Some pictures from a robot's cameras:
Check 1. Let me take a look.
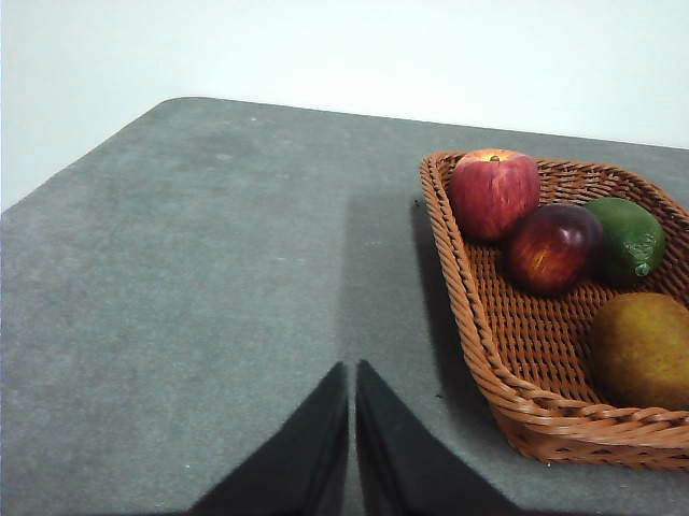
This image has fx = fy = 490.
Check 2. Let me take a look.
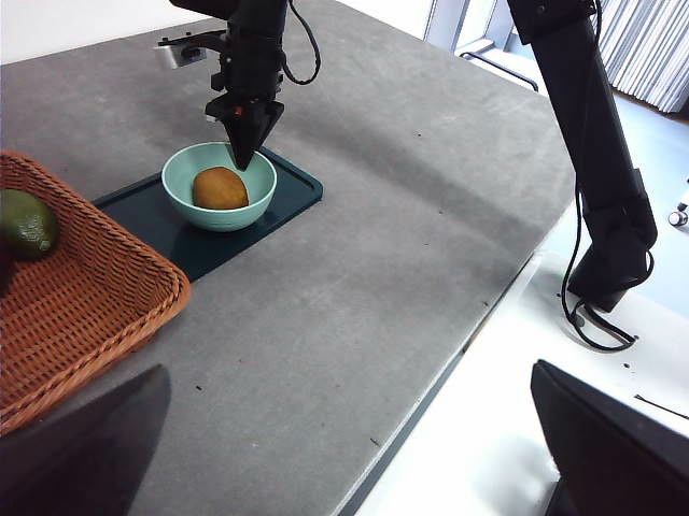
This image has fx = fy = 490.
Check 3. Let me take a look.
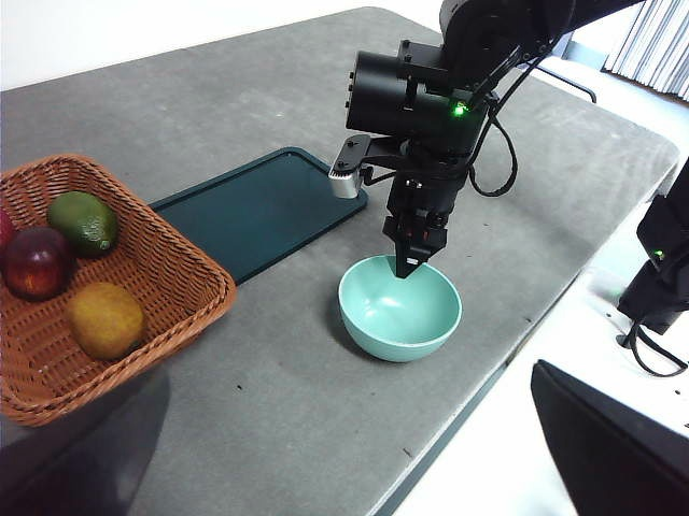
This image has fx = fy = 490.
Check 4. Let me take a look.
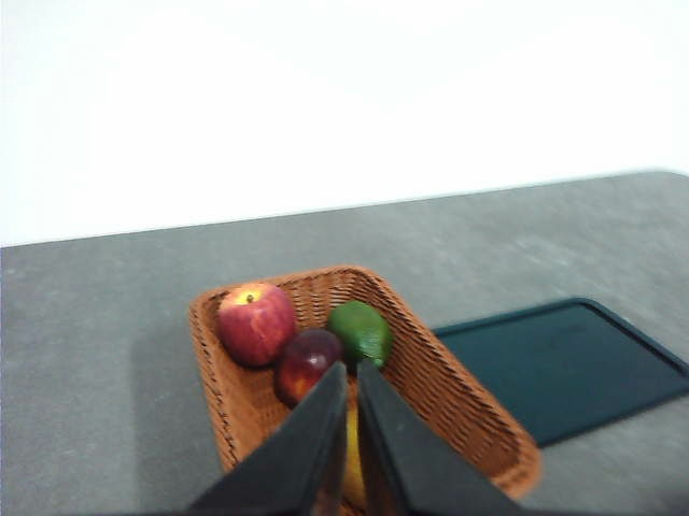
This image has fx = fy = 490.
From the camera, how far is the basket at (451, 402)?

38.6 cm

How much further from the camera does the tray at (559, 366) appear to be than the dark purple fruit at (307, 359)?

9.7 cm

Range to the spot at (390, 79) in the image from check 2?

93.3 cm

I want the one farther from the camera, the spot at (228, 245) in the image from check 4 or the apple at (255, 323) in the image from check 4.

The spot at (228, 245) in the image from check 4

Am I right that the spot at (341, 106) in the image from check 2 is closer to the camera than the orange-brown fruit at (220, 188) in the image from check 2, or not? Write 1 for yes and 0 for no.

0

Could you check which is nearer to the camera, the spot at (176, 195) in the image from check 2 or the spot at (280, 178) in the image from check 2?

The spot at (176, 195) in the image from check 2

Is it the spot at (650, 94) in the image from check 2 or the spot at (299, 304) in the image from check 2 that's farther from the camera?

The spot at (650, 94) in the image from check 2

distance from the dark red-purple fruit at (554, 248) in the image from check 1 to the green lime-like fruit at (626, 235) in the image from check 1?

6.3 cm

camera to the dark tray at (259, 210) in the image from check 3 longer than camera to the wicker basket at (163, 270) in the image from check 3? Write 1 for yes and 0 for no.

1

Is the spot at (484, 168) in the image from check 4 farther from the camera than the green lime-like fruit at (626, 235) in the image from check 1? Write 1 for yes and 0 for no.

1

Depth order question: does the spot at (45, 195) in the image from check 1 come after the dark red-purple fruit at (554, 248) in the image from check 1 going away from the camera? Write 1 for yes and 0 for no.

1

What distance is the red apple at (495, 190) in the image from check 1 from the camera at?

36.2 cm

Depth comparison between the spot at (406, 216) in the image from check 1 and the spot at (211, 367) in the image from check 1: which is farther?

The spot at (406, 216) in the image from check 1

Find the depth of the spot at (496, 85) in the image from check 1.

68.6 cm

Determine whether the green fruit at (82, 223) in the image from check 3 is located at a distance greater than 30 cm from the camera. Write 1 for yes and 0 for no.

1

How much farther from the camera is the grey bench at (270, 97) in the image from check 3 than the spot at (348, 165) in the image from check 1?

27.8 cm

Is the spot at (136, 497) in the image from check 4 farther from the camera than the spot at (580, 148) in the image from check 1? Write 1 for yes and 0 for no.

0

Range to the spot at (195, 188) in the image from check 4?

73.5 cm

